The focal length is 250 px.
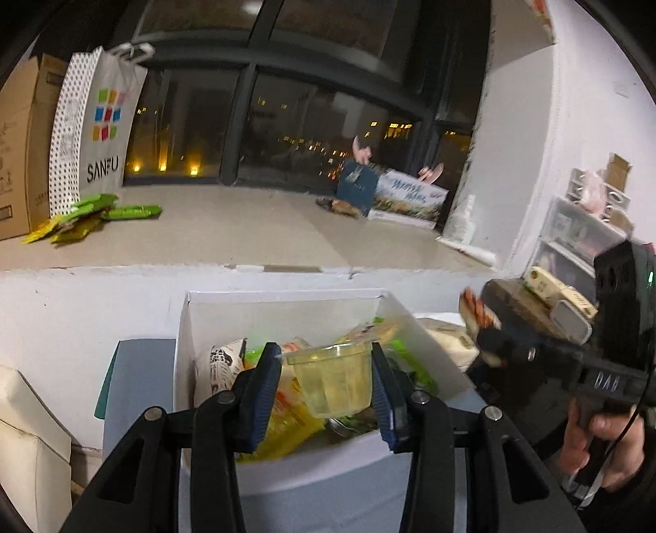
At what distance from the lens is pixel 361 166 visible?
28.96 inches

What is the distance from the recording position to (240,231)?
0.431 metres

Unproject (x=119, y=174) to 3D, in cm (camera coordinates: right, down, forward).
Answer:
(-63.6, -34.2, 53.9)

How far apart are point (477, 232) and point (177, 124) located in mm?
1036

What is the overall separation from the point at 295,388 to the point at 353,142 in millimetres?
798

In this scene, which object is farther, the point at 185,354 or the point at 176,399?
the point at 185,354

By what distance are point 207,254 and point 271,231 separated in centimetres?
15.8

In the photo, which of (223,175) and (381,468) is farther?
(223,175)

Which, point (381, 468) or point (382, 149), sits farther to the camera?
point (382, 149)

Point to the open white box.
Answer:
(183, 328)

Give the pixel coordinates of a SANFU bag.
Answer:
(99,123)

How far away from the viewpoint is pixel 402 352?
33.1 centimetres

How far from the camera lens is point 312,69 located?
598 millimetres

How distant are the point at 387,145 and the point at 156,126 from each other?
0.858 metres

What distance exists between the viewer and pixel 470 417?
7.4 centimetres

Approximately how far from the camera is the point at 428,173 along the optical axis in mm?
770

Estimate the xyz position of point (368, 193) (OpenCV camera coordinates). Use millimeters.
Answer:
(136, -270, 712)

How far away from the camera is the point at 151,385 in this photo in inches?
10.23

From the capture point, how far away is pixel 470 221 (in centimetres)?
71.4
